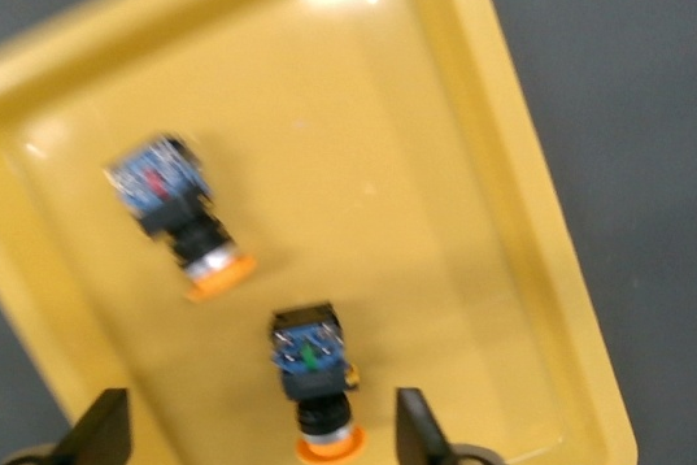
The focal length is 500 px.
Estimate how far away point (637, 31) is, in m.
0.24
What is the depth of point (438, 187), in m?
0.26
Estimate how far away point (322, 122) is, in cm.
25.4
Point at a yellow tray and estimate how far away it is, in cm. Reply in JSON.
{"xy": [326, 59], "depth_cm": 24.7}
